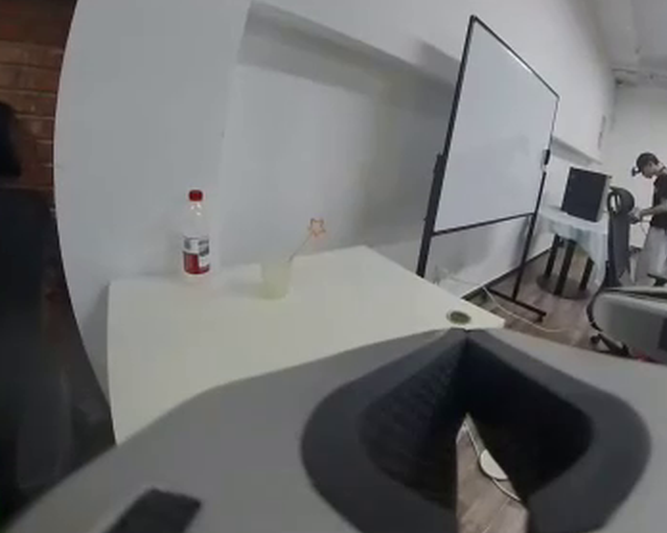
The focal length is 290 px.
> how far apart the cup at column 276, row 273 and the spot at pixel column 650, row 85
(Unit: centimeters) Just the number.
565.6
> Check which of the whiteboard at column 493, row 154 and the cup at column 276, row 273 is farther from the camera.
whiteboard
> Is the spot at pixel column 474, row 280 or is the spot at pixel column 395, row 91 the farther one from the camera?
spot at pixel column 474, row 280
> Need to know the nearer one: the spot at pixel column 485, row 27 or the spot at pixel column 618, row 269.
spot at pixel column 485, row 27
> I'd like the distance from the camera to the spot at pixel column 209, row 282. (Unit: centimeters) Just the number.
75.5
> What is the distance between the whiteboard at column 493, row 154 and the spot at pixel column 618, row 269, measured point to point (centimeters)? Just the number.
100.9
